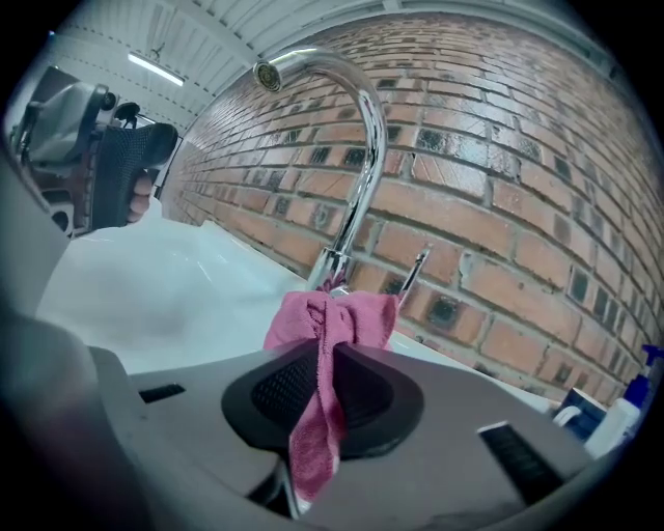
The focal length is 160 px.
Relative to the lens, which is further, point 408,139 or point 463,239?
point 408,139

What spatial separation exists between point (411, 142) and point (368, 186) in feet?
0.53

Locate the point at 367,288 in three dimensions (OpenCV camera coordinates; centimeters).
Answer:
(5.8, 3.6, 21.7)

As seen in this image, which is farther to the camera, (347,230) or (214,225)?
(214,225)

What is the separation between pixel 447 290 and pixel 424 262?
4.7cm

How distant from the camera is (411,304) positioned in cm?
18.8

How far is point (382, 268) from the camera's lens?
211mm

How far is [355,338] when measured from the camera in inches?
4.27

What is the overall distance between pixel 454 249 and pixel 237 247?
41.8 centimetres

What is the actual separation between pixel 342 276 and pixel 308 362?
3.55 inches

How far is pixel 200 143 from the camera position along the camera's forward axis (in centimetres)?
85.6

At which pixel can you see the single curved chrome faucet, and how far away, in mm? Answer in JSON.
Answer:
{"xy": [374, 143], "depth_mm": 131}

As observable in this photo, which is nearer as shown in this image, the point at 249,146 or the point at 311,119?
the point at 311,119

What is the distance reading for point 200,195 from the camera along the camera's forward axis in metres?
0.58

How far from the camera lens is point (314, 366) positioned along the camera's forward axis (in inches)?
3.85

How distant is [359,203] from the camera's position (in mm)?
152

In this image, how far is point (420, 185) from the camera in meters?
0.19

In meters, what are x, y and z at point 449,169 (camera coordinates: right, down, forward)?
(0.179, -0.137, 0.174)
